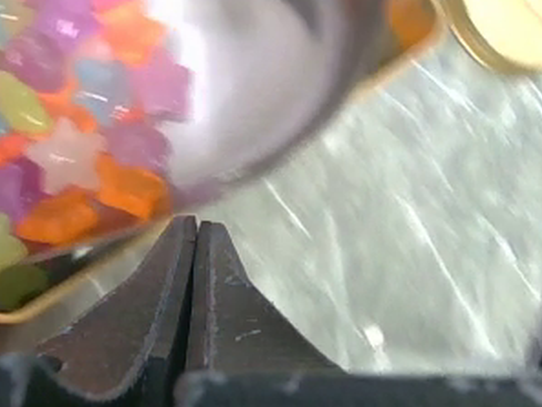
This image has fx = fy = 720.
Now find how far the spot at (x=26, y=156) is from the spot at (x=39, y=66). Use millimeters. Number only.
26
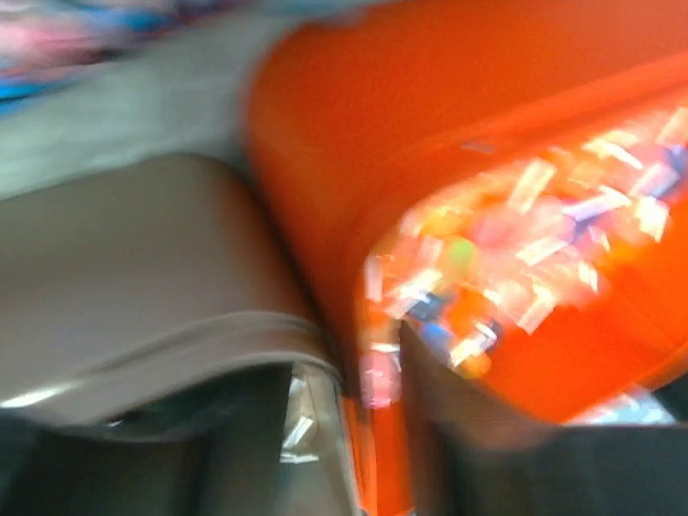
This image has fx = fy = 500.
Now find how far the spot at (x=558, y=289) is from the spot at (x=314, y=29). Use millimeters. Number only.
187
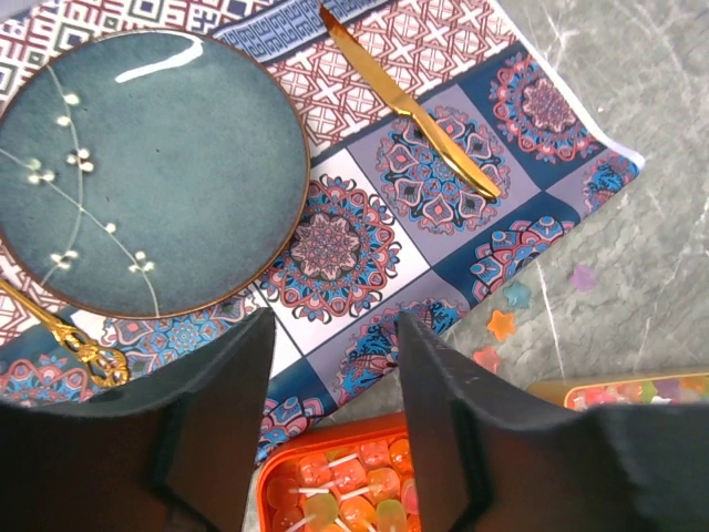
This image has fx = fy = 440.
Now find how far the spot at (x=500, y=68) is from the spot at (x=47, y=450). Use millimeters. Number only.
412
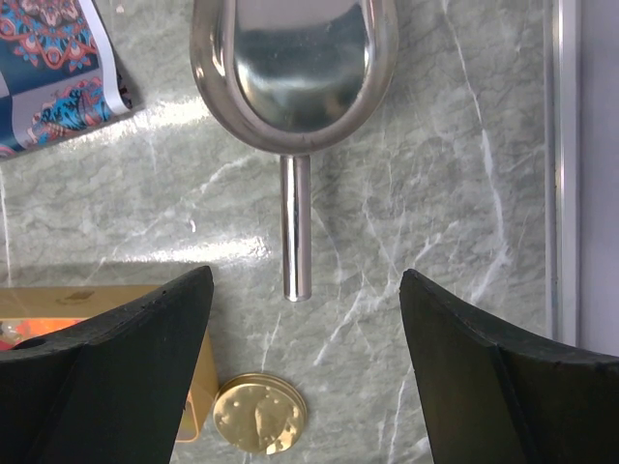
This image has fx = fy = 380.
Now find how far the spot at (x=414, y=205) is from the spot at (x=560, y=215). Use millimeters. Number only.
106
